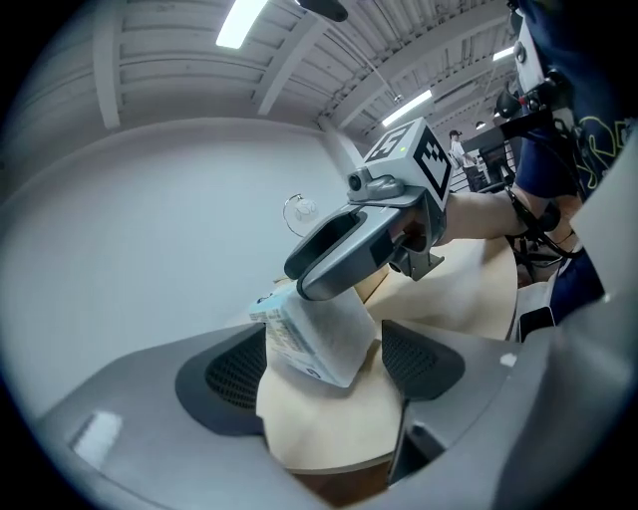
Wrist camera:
Q: Tell me if point (x=351, y=209) is farther away than point (x=335, y=338).
A: yes
Q: How far is point (x=295, y=388) from where the picture was taken? No need to be exact.
A: It's roughly 14 centimetres from the lens.
Q: Tell me how far into the scene point (x=326, y=310) sits, measured from the camera. No need to be exact.
A: Looks like 13 centimetres.
Q: Tell me the distance between point (x=358, y=207) and point (x=444, y=155). No need to be exact.
A: That's roughly 12 centimetres.
Q: Tell me how far into the scene point (x=358, y=207) sits, measured from the camera. No need to be exact.
A: Point (x=358, y=207) sits about 15 centimetres away.
Q: Determine whether point (x=375, y=355) is positioned at a distance of less than 20 centimetres from the camera.
A: yes
Q: Report the depth value at point (x=444, y=155). No need to be exact.
A: 12 centimetres.
